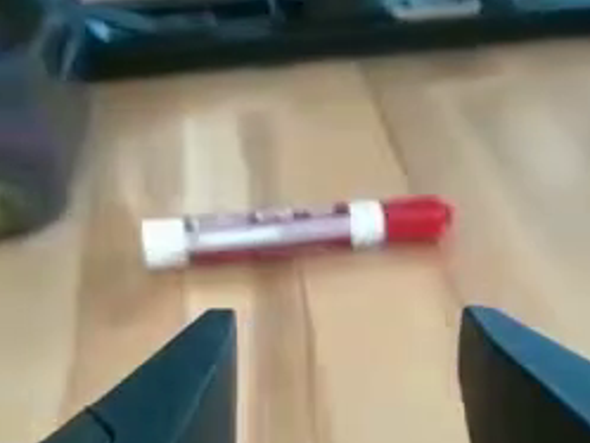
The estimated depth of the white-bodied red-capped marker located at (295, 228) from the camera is 29.8 cm.
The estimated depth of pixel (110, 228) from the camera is 32.6 cm.
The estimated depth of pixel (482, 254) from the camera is 30.5 cm.
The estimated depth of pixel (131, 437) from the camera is 6.8 cm.
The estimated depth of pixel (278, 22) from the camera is 43.1 cm.
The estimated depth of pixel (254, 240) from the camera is 29.6 cm.
